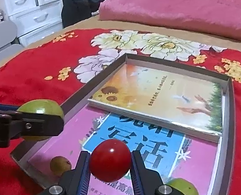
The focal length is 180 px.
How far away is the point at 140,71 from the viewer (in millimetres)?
351

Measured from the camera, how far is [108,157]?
0.332 feet

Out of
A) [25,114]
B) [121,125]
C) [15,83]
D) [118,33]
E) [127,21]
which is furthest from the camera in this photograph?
[127,21]

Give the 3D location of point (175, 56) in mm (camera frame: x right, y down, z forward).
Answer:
(130, -97, 398)

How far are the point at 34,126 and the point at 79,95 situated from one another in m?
0.150

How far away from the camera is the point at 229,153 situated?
0.553 ft

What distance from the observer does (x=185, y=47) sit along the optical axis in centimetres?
43.7

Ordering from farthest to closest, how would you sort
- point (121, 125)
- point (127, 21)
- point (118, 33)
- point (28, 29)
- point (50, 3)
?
point (50, 3) > point (28, 29) > point (127, 21) > point (118, 33) > point (121, 125)

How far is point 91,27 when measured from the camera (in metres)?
0.723

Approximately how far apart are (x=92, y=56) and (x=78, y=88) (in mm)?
138

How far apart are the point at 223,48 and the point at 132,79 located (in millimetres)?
286

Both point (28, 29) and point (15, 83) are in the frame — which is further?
point (28, 29)

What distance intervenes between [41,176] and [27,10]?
1.420m

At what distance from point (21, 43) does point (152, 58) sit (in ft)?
4.023

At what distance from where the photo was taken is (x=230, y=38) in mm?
557

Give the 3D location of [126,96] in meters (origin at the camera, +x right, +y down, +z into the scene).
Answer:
(0.009, -0.002, 0.284)

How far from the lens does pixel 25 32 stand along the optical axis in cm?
120.8

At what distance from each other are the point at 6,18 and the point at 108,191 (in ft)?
4.736

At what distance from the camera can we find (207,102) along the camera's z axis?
0.263m

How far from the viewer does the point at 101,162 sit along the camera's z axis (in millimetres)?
101

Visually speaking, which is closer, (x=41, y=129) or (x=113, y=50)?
(x=41, y=129)

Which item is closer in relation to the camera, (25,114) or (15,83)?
(25,114)

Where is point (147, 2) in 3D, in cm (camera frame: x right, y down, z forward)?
(12.4, -42.7, 70.9)
